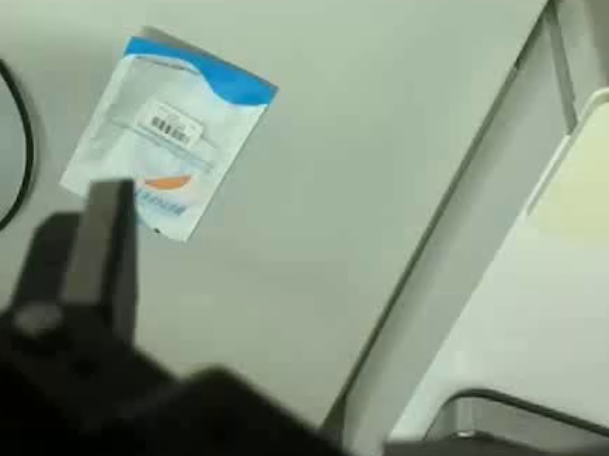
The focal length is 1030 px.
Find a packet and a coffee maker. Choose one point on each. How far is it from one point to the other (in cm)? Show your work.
Packet: at (171, 139), depth ≈ 93.6 cm
Coffee maker: at (514, 414), depth ≈ 82.0 cm
Gap in the image plane ≈ 35.2 cm
Depth gap = 93.6 − 82.0 = 11.6 cm
Straight-line distance = √(gap in the image plane² + depth gap²) = √(35.2² + 11.6²) = 37.1 cm
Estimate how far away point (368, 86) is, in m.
0.867
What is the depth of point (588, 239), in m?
0.725
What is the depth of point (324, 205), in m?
0.944
